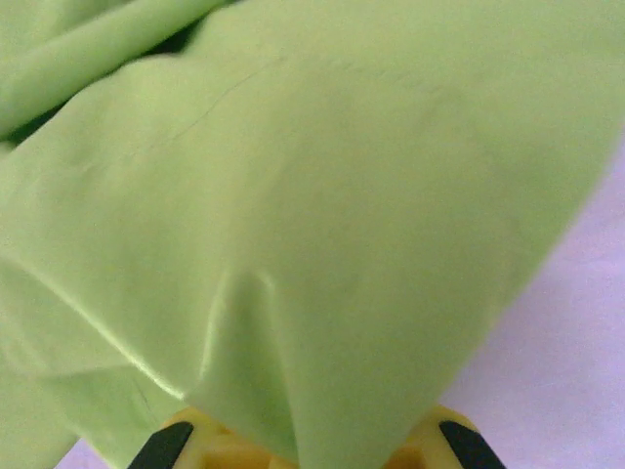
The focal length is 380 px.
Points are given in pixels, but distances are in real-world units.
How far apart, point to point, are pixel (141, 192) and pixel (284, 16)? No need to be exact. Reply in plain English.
Approximately 11 centimetres.
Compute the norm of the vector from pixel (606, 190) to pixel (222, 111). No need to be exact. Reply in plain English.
I get 16 centimetres.
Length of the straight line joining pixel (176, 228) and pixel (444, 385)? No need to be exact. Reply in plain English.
Around 13 centimetres.
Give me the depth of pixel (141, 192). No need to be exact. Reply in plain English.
Pixel (141, 192) sits about 18 centimetres away.
